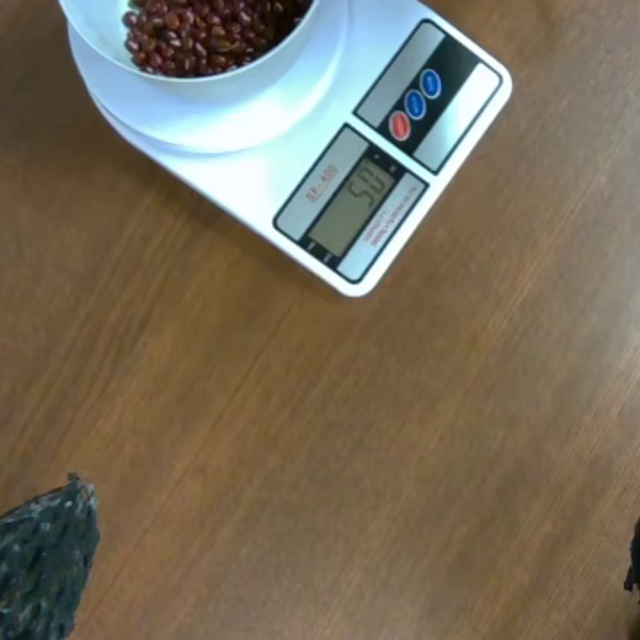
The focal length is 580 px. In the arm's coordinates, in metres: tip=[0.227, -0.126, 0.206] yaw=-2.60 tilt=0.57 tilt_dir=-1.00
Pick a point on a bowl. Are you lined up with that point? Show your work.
Bowl: at (208, 89)
Spot straight below the gripper: (380, 431)
Gap right in the image: about -0.075 m
Gap up in the image: about 0.153 m
Image right, in the arm's axes = (cos(yaw), sin(yaw)) = (cos(-2.60), sin(-2.60)) = (-0.857, -0.516)
Image up, in the arm's axes = (-sin(yaw), cos(yaw)) = (0.516, -0.857)
Move = gap right * image right + gap up * image up = -0.075 * (-0.857, -0.516) + 0.153 * (0.516, -0.857) = (0.143, -0.092) m
New position = tip + move = (0.227, -0.126) + (0.143, -0.092) = (0.370, -0.218) m
Distance to move = sqrt(0.143^2 + (-0.092)^2) = 0.170 m
Lined up (within 0.02 m)? 0.170 >= 0.02, so no
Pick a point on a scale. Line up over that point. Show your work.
Scale: at (324, 157)
Spot straight below the gripper: (380, 431)
Gap right in the image: about -0.030 m
Gap up in the image: about 0.143 m
Image right, in the arm's axes = (cos(yaw), sin(yaw)) = (cos(-2.60), sin(-2.60)) = (-0.857, -0.516)
Image up, in the arm's axes = (-sin(yaw), cos(yaw)) = (0.516, -0.857)
Move = gap right * image right + gap up * image up = -0.030 * (-0.857, -0.516) + 0.143 * (0.516, -0.857) = (0.099, -0.107) m
New position = tip + move = (0.227, -0.126) + (0.099, -0.107) = (0.326, -0.233) m
Distance to move = sqrt(0.099^2 + (-0.107)^2) = 0.146 m
Lined up before moving (within 0.02 m)? 0.146 >= 0.02, so no
